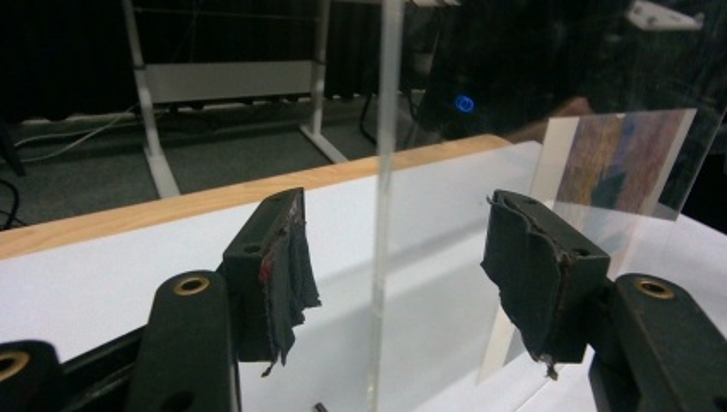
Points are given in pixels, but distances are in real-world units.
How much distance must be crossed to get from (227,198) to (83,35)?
176.8 cm

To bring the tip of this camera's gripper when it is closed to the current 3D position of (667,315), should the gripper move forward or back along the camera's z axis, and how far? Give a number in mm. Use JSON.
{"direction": "back", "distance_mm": 54}

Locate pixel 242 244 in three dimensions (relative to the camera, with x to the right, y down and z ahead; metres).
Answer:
(-0.025, 0.008, 0.076)

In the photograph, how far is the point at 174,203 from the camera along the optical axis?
39.4cm

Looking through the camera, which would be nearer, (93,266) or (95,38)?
(93,266)

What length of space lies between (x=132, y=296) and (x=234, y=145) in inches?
65.15

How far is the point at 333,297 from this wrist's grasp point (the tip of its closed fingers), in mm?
200

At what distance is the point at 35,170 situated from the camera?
1420 millimetres

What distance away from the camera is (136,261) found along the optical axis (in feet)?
0.983

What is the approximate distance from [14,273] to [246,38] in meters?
1.730

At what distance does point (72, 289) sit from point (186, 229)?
0.312 feet

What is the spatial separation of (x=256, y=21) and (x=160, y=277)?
175.4 cm

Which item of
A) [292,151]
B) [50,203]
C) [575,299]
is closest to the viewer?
[575,299]

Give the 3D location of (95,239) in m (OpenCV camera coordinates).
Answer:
(-0.227, 0.028, 0.312)

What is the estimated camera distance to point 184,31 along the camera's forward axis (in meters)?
1.614

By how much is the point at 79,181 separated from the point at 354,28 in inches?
67.26

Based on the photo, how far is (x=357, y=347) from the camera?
0.865 feet

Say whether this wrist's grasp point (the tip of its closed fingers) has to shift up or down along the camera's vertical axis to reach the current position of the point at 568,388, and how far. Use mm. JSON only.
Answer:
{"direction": "down", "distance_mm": 121}

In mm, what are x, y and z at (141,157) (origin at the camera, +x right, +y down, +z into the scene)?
(-966, -214, 1609)

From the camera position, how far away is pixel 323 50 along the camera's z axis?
1751 mm

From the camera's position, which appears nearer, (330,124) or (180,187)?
(180,187)

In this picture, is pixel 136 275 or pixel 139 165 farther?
pixel 139 165

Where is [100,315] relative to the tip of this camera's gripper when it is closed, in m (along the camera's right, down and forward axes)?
(-0.192, 0.068, 0.143)

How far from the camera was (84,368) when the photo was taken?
57mm

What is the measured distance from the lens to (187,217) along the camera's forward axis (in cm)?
37.7

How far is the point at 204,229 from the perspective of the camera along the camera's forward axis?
344mm

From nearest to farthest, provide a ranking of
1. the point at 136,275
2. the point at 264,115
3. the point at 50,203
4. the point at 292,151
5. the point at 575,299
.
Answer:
the point at 575,299 < the point at 136,275 < the point at 50,203 < the point at 292,151 < the point at 264,115
